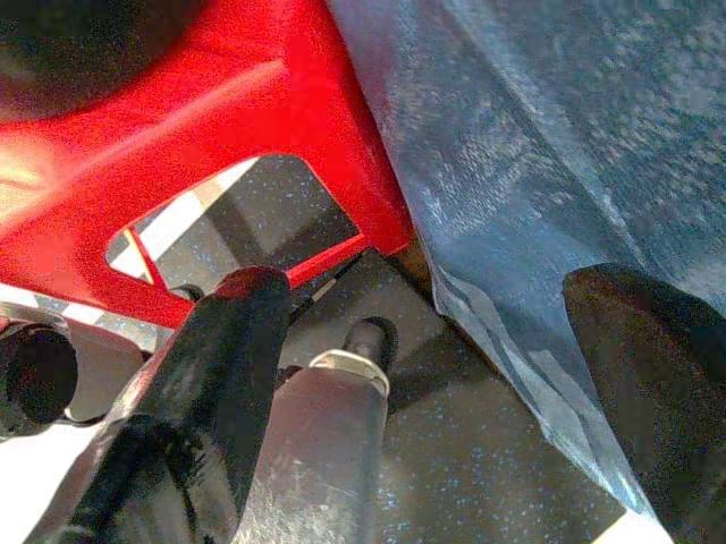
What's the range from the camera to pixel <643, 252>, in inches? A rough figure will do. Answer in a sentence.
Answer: The camera sees pixel <643, 252> at a depth of 5in.
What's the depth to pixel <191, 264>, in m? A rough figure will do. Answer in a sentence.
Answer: The range from the camera to pixel <191, 264> is 0.70m.
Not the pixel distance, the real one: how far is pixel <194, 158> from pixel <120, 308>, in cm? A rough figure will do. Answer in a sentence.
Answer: distance from pixel <194, 158> to pixel <120, 308> is roughly 18cm
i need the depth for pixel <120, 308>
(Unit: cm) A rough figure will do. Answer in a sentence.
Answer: Measured from the camera, pixel <120, 308> is 38cm away.
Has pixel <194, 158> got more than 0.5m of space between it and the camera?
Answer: no
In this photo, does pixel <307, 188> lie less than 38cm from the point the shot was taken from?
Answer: no
